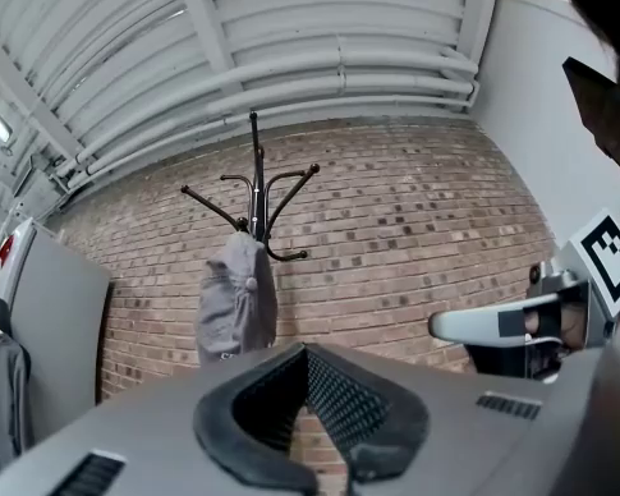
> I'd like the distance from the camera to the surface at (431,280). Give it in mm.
The depth is 715 mm.
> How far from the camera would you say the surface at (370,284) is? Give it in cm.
Roughly 73.3 cm.
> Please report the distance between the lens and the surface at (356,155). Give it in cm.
That's 108.3 cm.
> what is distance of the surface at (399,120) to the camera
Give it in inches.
The depth is 49.3 in.
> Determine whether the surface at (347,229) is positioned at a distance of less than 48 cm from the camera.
Nope
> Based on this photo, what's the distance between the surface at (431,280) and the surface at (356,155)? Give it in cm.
~81.2 cm
